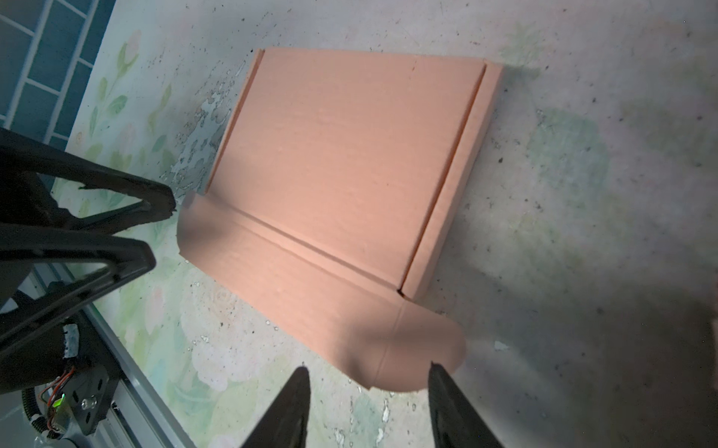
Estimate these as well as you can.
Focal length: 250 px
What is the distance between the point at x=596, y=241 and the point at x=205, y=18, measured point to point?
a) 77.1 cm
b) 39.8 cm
b)

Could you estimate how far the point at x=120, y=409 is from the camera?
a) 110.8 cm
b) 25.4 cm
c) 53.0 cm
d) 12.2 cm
b)

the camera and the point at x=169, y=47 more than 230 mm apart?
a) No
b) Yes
b)

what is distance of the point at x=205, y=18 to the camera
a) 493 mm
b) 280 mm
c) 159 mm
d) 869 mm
b)

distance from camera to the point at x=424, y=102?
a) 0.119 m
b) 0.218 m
a)

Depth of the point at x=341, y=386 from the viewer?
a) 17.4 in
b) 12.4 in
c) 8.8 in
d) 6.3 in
d)

